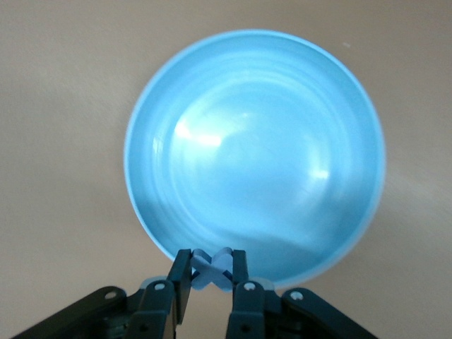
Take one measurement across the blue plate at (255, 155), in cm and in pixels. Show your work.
True size ≈ 20.0 cm
Edges: (131, 120), (381, 187)
Size in the image = sqrt((381 - 131)^2 + (187 - 120)^2) = 259 px
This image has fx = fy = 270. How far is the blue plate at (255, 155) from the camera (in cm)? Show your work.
Depth = focal length * true size / size in the image = 270 * 20.0 / 259 = 20.8 cm
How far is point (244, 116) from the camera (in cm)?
22.9
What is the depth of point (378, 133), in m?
0.208
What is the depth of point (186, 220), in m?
0.231
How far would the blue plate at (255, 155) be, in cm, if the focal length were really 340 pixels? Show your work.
Depth = focal length * true size / size in the image = 340 * 20.0 / 259 = 26.3 cm
